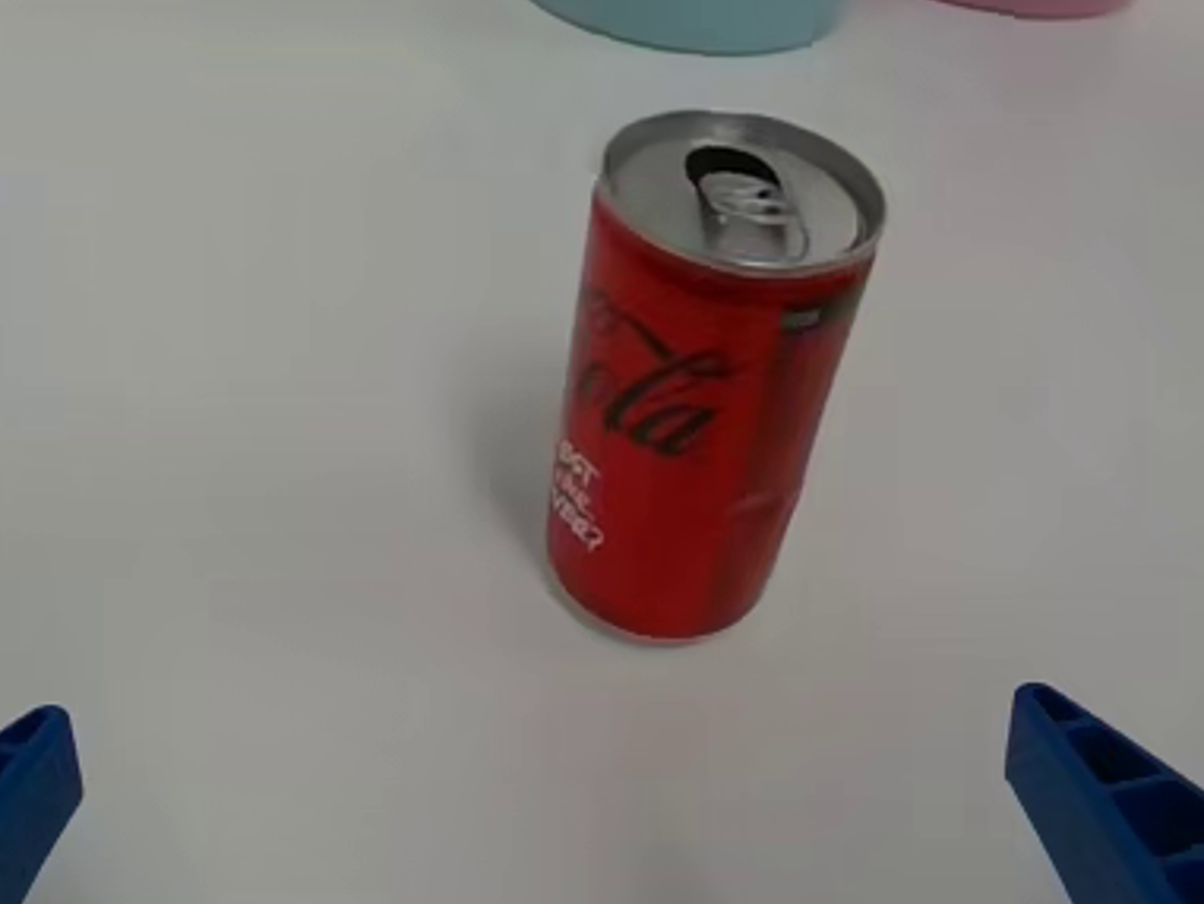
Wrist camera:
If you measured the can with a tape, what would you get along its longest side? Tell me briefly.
Physically, the can is about 11.0 cm in length.
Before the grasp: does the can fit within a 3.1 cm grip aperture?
no
